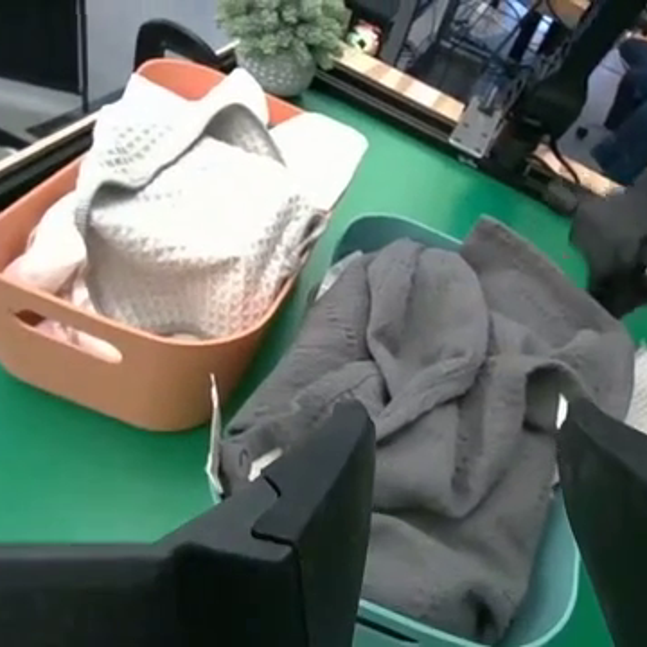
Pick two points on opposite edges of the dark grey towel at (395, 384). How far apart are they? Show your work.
Real span ≈ 16.6 cm
Endpoints: (306, 322), (550, 493)
Apparent span = √((550 − 306)² + (493 − 322)²) = 298 px
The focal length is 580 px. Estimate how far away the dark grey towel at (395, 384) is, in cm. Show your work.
Depth = focal length × real span / apparent span = 580 × 16.6 / 298 = 32.3 cm
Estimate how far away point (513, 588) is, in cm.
27.5
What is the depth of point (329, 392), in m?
0.309
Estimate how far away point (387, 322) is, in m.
0.348
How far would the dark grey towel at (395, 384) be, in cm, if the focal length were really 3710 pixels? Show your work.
Depth = focal length × real span / apparent span = 3710 × 16.6 / 298 = 206.7 cm
